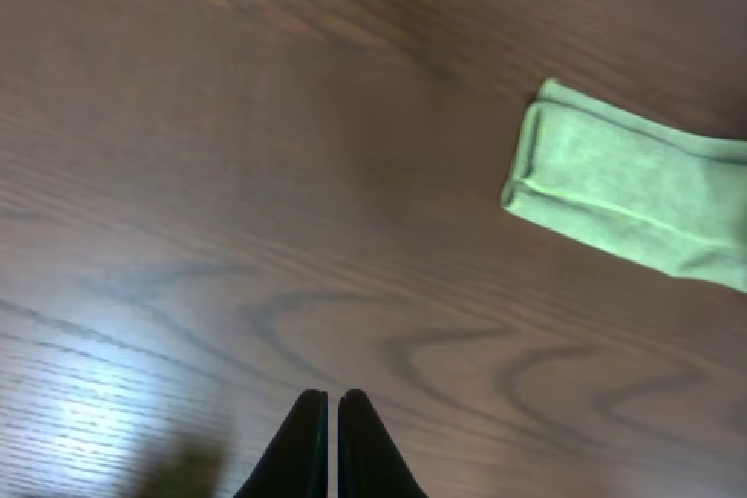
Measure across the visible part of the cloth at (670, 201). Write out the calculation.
Real size ≈ 12.5 cm
Endpoints: (653, 267), (689, 134)
Size in the image = √((689 − 653)² + (267 − 134)²) = 138 px
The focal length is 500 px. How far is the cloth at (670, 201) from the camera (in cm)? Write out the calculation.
Distance from the camera = focal length × real size ÷ size in the image = 500 × 12.5 ÷ 138 = 45.3 cm
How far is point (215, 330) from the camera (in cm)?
36.7
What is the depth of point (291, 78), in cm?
37.8
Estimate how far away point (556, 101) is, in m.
0.418
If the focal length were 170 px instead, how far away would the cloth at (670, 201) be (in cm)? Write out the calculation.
Distance from the camera = focal length × real size ÷ size in the image = 170 × 12.5 ÷ 138 = 15.4 cm
